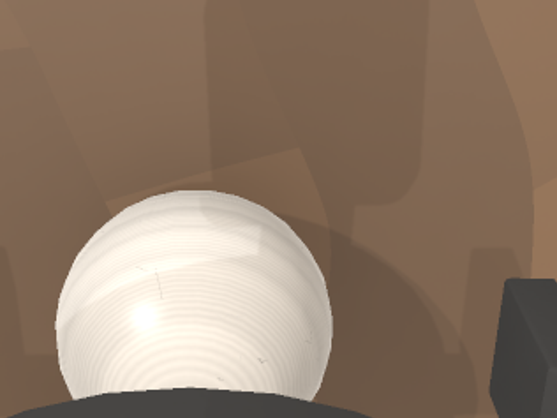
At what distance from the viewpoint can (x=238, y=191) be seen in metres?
0.149

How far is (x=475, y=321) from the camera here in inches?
6.41

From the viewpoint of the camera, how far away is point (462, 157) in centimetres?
14.8

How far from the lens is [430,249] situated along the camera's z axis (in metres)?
0.155

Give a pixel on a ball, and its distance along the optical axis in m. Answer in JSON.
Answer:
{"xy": [194, 302], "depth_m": 0.114}

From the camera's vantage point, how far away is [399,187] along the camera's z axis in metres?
0.150

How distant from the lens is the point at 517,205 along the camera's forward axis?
5.99 inches
